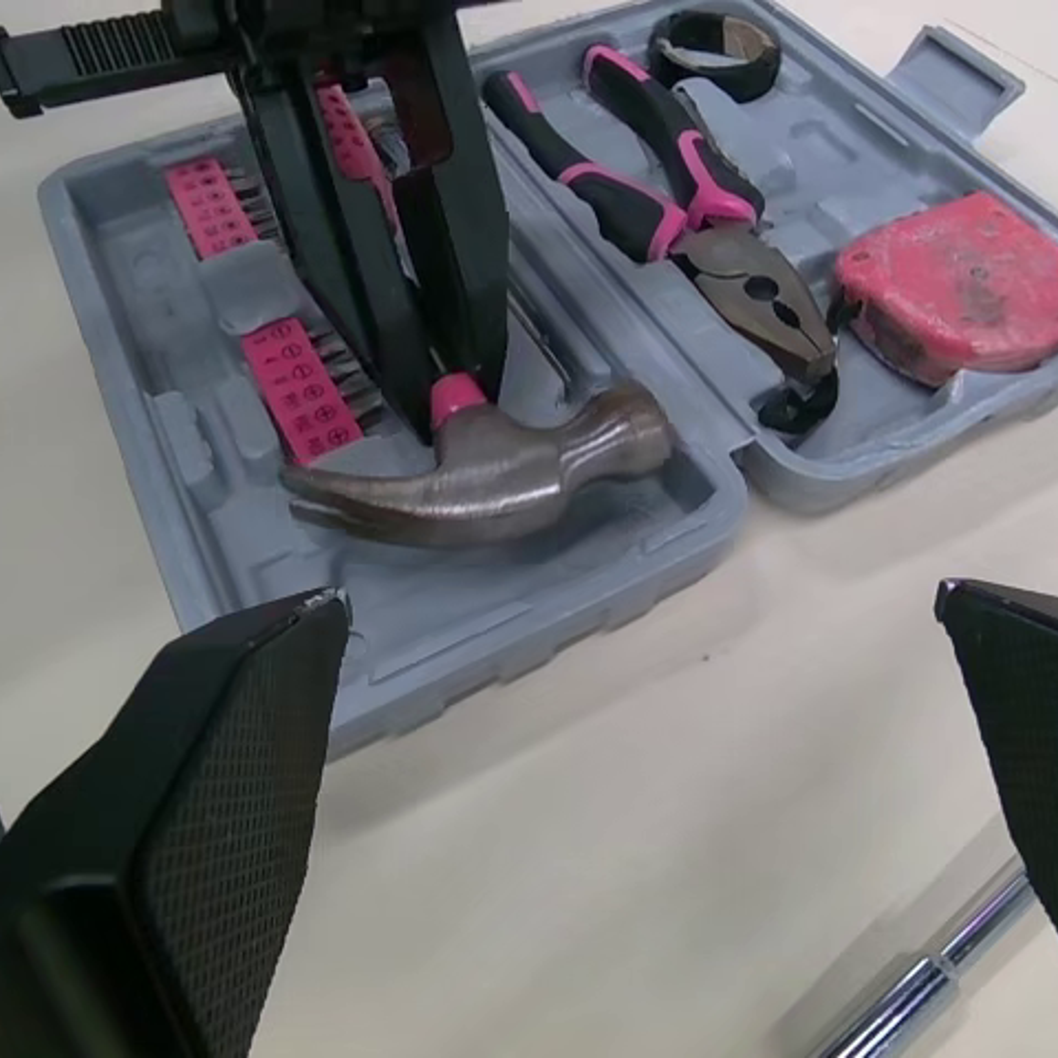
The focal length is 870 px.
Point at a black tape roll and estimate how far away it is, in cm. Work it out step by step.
Pixel: (682, 34)
Opposite edges: (652, 39), (778, 68)
Size in the image = √((778 - 652)² + (68 - 39)²) = 129 px
Physical size ≈ 4.4 cm
Distance = focal length × physical size / size in the image = 870 × 4.4 / 129 = 29.7 cm
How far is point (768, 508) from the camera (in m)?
0.21
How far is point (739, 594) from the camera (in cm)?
19.5
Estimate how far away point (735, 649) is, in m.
0.18
